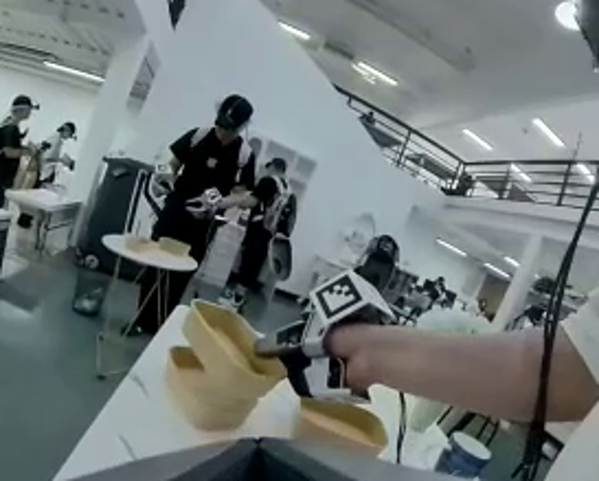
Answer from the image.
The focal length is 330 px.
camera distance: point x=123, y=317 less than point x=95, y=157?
Yes
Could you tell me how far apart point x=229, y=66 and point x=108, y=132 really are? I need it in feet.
5.9
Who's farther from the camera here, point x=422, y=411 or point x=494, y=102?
point x=494, y=102
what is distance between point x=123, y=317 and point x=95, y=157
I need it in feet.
5.8
